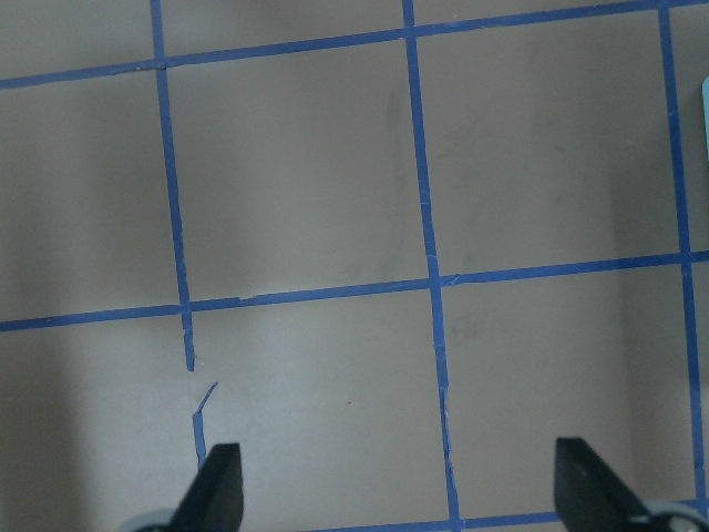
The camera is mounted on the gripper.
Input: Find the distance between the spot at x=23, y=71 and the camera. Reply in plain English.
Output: The spot at x=23, y=71 appears at a camera distance of 51 cm.
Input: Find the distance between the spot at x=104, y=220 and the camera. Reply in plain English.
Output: The spot at x=104, y=220 appears at a camera distance of 51 cm.
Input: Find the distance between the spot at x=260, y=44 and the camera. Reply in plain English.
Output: The spot at x=260, y=44 appears at a camera distance of 50 cm.
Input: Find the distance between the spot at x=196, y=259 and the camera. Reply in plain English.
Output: The spot at x=196, y=259 appears at a camera distance of 51 cm.
